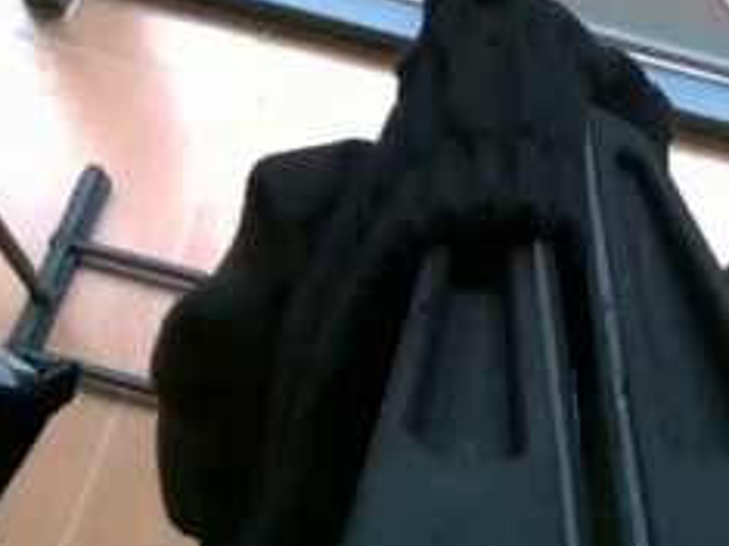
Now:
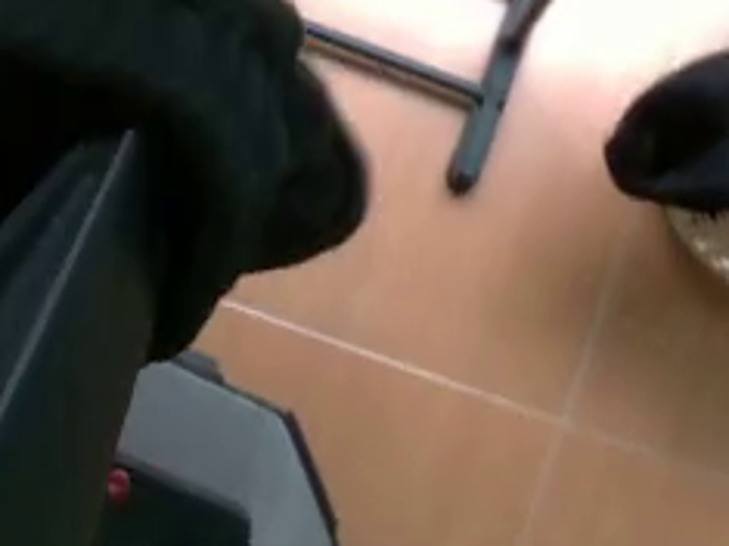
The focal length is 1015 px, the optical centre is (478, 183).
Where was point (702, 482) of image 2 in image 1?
out of view
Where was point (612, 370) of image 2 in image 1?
out of view
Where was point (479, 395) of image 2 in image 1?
out of view
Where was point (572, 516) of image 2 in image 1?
out of view
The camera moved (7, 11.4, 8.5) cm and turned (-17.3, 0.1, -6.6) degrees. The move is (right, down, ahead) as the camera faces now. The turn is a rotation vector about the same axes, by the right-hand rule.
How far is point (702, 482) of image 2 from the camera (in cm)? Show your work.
In image 1: out of view, so can't triangulate
Estimated depth ≈ 127.2 cm
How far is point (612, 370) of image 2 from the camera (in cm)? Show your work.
In image 1: out of view, so can't triangulate
Estimated depth ≈ 127.0 cm
